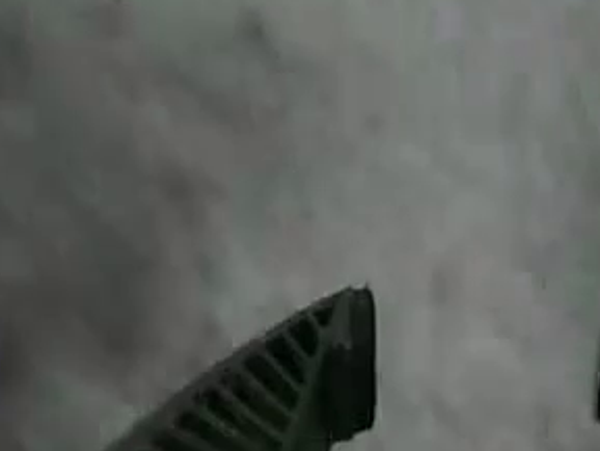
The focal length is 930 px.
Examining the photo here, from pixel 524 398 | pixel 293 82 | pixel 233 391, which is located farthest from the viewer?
pixel 293 82

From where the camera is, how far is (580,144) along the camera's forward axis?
242 mm

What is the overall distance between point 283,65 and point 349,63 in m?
0.018

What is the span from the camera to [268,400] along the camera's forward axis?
10.7 cm

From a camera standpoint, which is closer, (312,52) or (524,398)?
(524,398)

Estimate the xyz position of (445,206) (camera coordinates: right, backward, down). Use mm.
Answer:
(37, -242, -5)

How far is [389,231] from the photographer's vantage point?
0.795ft

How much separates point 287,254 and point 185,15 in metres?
0.074

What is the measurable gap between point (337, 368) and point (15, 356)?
0.148 metres

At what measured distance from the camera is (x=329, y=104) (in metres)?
0.253

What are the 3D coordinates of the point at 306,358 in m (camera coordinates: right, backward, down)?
(0.001, -0.115, 0.016)

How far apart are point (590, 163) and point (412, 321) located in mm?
63

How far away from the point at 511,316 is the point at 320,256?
51mm

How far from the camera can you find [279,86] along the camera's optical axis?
0.256 metres

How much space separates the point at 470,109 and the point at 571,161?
0.101 ft

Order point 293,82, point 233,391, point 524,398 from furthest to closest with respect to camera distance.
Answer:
1. point 293,82
2. point 524,398
3. point 233,391

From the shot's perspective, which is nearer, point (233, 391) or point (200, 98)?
point (233, 391)

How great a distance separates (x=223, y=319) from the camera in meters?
0.242

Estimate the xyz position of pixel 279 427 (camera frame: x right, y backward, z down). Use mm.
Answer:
(-2, -106, 22)

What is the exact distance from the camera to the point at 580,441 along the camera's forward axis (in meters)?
0.226

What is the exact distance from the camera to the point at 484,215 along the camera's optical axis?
0.788ft

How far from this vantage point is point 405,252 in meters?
0.241

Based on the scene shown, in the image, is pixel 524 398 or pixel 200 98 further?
pixel 200 98
